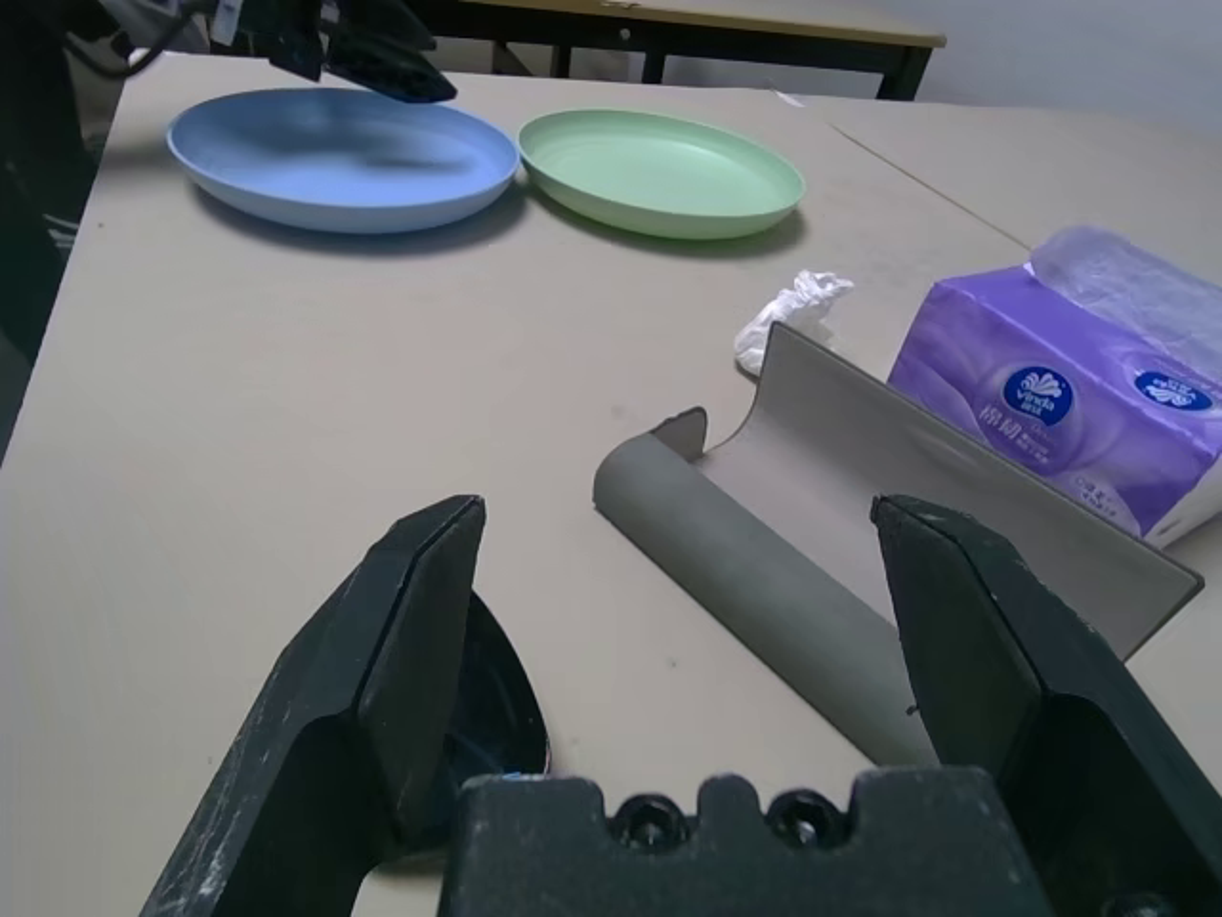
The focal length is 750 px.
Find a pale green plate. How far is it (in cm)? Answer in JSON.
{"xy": [634, 170], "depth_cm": 52.3}
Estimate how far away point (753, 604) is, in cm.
21.4
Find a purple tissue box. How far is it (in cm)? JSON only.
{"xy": [1051, 383], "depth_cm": 27.6}
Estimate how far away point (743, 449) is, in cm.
29.7
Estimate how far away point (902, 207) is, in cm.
57.3
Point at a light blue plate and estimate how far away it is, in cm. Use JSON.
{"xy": [337, 161], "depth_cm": 45.9}
